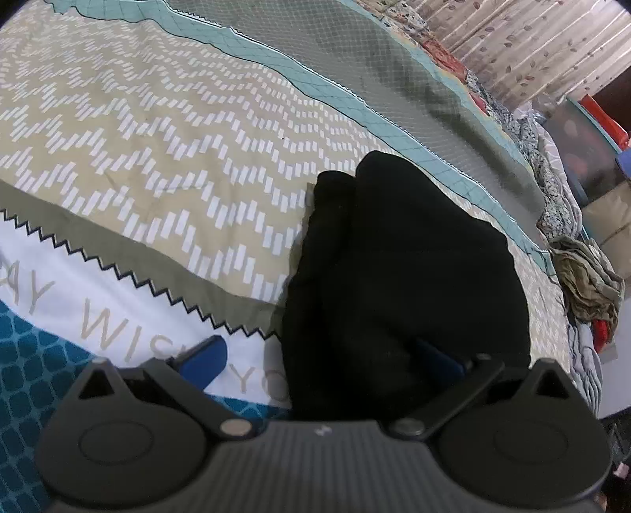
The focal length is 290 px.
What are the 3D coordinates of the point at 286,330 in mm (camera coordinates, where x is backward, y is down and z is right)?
(-150, 32, -20)

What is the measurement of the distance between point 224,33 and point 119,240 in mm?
343

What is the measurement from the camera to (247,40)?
30.4 cm

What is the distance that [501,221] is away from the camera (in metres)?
0.503

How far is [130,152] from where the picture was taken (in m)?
0.140

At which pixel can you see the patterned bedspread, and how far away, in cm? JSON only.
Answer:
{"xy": [165, 131], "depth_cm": 16.2}

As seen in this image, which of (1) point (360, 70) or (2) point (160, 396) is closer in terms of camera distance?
(2) point (160, 396)

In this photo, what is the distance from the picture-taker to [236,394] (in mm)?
123

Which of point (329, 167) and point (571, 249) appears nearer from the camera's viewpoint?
point (329, 167)

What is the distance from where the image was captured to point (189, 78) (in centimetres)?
20.1

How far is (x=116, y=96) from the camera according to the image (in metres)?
0.148

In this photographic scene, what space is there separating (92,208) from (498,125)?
2.940ft

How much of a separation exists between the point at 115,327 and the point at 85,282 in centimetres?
2.6

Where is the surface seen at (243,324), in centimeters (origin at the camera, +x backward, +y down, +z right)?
(-14.3, 2.7, -4.1)

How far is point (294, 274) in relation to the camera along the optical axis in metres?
0.176

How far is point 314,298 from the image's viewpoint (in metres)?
0.153

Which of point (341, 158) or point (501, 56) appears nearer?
point (341, 158)

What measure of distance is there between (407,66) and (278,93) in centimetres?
36.5
